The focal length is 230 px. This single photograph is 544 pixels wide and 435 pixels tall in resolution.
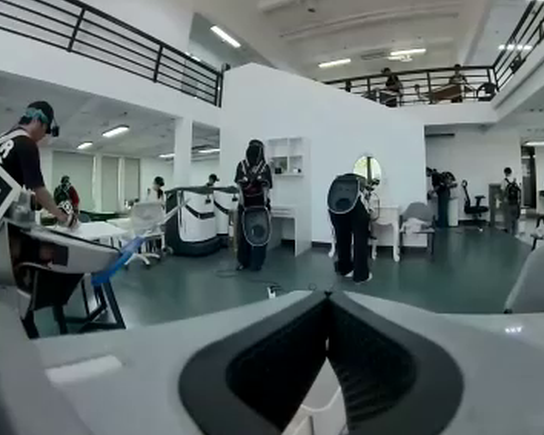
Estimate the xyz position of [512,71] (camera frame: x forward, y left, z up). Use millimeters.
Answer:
(2237, -4331, 2611)

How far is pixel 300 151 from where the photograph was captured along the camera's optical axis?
3687 mm

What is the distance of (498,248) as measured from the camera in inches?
98.24

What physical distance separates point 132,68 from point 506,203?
7.774 m

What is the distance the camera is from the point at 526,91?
173.8 centimetres

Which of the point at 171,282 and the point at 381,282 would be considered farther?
the point at 171,282

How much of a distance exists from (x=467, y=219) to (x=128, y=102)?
7.172 meters

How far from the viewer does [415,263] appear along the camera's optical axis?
262.3 cm

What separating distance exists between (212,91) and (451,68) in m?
5.400

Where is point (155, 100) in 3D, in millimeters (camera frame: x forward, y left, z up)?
(3582, 2048, 1864)

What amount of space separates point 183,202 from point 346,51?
6.931m

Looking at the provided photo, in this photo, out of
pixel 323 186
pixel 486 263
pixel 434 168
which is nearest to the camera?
pixel 486 263

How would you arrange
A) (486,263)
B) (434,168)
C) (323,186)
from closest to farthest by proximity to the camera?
(486,263), (323,186), (434,168)

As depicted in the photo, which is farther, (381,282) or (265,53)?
(265,53)

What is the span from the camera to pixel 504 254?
2260 mm

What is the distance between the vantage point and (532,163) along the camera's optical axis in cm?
373.1

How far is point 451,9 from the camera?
330.5 cm

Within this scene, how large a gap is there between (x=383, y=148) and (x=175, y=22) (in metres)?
4.689

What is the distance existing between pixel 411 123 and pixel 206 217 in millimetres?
3439

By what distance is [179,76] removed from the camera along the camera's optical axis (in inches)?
162.64

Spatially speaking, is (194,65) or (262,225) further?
(194,65)

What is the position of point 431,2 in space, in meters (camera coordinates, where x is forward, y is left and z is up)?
(3.349, -3.726, 5.408)

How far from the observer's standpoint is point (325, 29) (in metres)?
5.209
